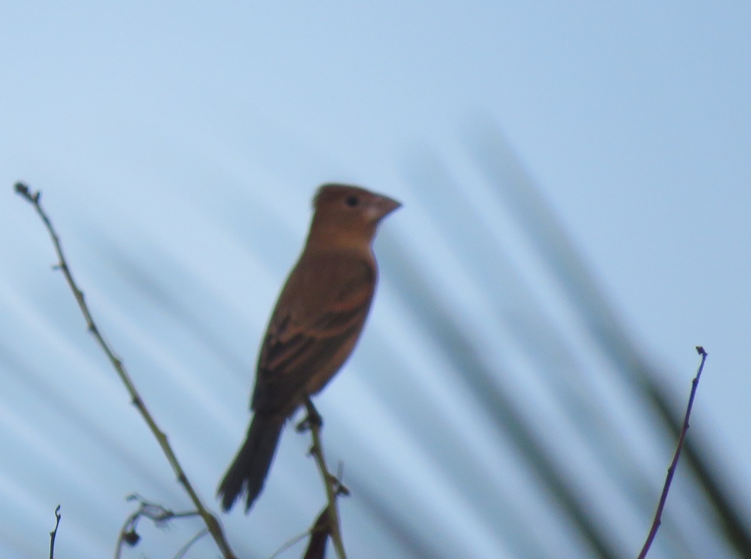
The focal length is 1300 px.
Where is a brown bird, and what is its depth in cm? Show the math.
Position in the image: (309, 326)
Endpoints: (228, 509), (365, 191)
Apparent size = √((365 - 228)² + (509 - 191)²) = 346 px
Real size ≈ 14.5 cm
Depth = focal length × real size / apparent size = 1300 × 14.5 / 346 = 54.5 cm
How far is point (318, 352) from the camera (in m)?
0.525
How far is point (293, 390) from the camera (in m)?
0.498
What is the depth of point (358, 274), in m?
0.570
